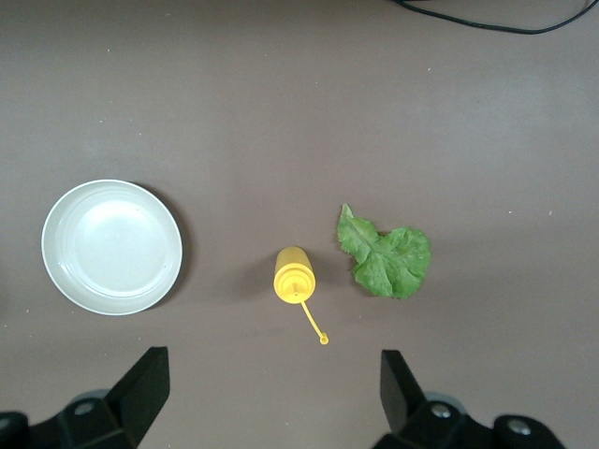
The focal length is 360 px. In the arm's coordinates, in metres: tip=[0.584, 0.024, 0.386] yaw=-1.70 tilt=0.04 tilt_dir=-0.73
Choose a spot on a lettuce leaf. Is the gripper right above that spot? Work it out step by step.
Lettuce leaf: at (388, 263)
Where the gripper would land: (285, 245)
Error right in the picture ~ 0.155 m
Error up in the picture ~ -0.028 m
Picture right, in the arm's axes = (cos(yaw), sin(yaw)) = (cos(-1.70), sin(-1.70)) = (-0.129, -0.992)
Picture up, in the arm's axes = (-sin(yaw), cos(yaw)) = (0.992, -0.129)
Move = error right * picture right + error up * picture up = 0.155 * (-0.129, -0.992) + (-0.028) * (0.992, -0.129) = (-0.048, -0.150) m
Goal = tip + move = (0.584, 0.024) + (-0.048, -0.150) = (0.536, -0.126) m
Distance to move = sqrt((-0.048)**2 + (-0.150)**2) = 0.157 m
Lined up (within 0.02 m)? 0.157 >= 0.02, so no
